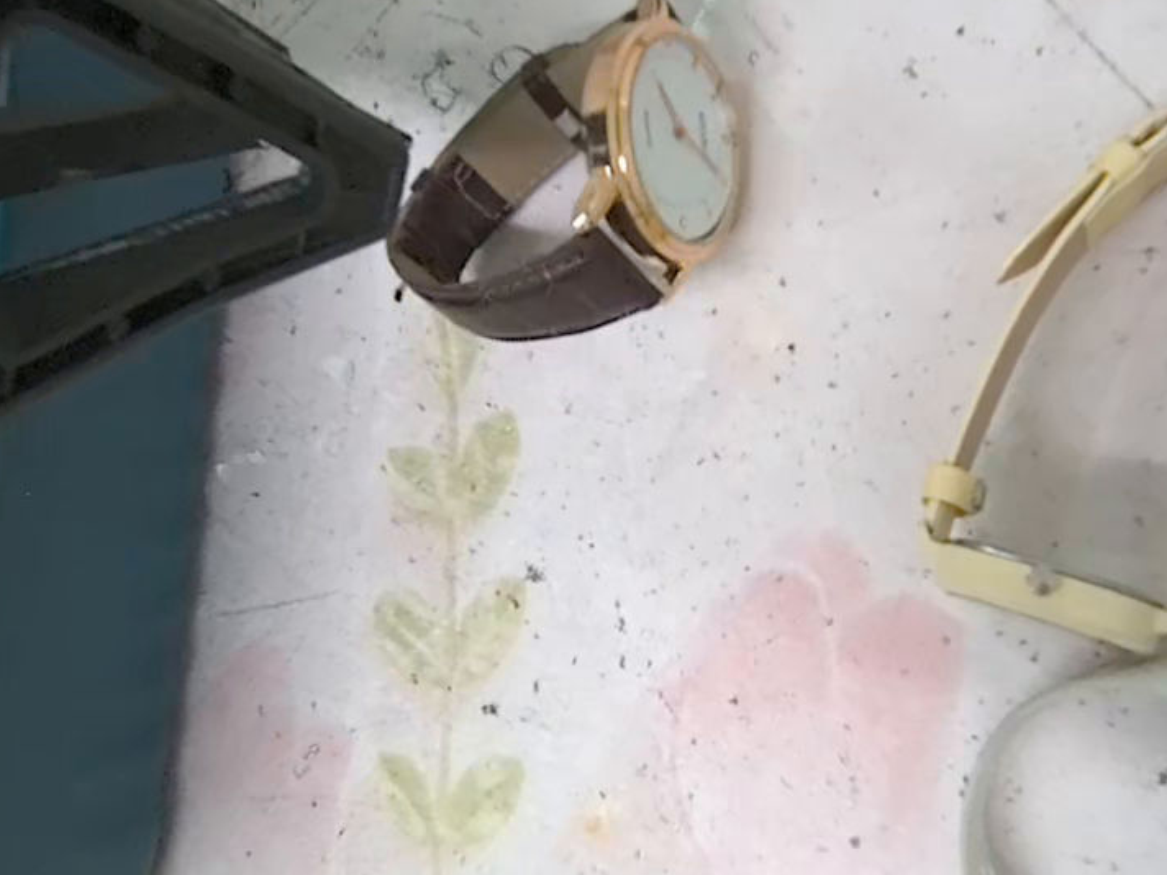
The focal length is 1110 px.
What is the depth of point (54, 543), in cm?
22.3
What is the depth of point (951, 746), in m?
0.193
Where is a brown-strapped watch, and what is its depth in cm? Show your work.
Pixel: (620, 102)
Opposite edges: (451, 318), (716, 65)
Span in pixels = √((716 - 451)² + (318 - 65)²) = 366 px
Physical span ≈ 6.6 cm
Depth = focal length × physical span / span in pixels = 1110 × 6.6 / 366 = 20.0 cm
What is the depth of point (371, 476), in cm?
24.9
